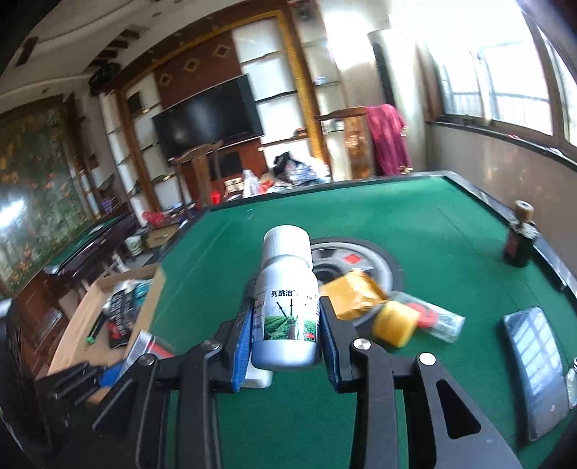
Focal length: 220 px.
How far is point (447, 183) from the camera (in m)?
0.502
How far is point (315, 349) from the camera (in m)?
0.093
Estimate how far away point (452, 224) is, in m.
0.340
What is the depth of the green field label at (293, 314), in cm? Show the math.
Real span: about 3.1 cm
Opposite edges: (254, 314), (318, 315)
Apparent span = sqrt((318 - 254)^2 + (315 - 314)^2) = 64 px
Depth = focal length * real span / apparent span = 220 * 3.1 / 64 = 10.7 cm
